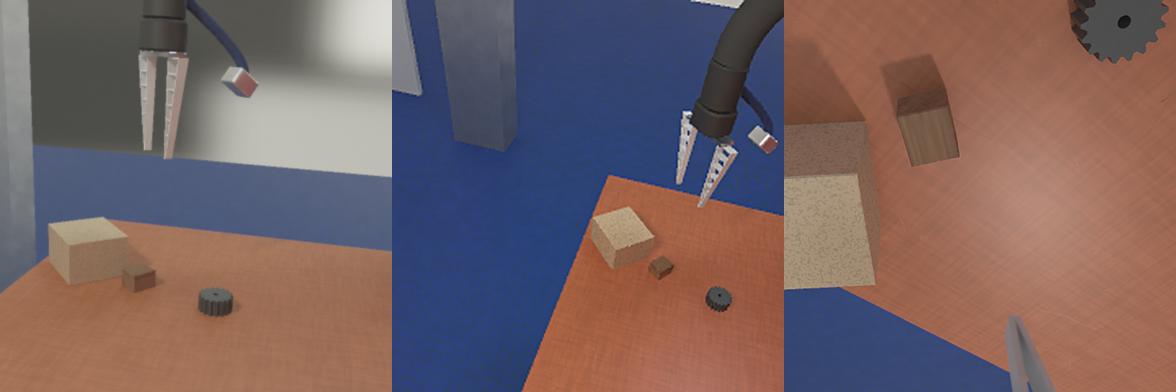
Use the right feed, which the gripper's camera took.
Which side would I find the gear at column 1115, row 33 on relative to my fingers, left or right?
right
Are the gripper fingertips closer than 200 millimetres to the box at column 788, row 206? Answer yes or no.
yes
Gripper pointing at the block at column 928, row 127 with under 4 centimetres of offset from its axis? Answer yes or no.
yes
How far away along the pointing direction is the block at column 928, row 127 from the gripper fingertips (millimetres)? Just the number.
149
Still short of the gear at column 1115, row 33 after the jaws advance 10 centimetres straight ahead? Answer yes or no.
yes
